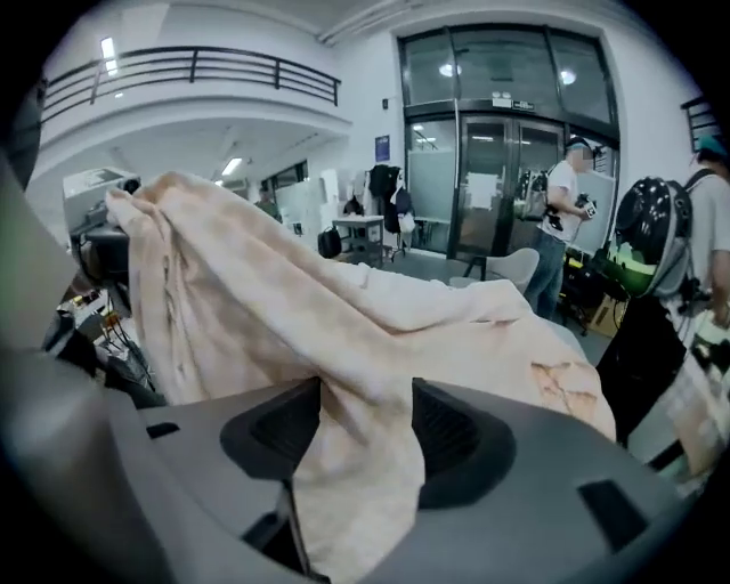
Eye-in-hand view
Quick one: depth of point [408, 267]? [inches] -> Looks like 102.8 inches.
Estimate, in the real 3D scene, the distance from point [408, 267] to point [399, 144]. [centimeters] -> About 212.1 centimeters apart.
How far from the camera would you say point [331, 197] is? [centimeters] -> Its depth is about 315.5 centimeters.
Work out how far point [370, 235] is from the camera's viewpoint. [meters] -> Approximately 2.284 meters.
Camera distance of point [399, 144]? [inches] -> About 90.3 inches from the camera.
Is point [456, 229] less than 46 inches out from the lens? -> No.
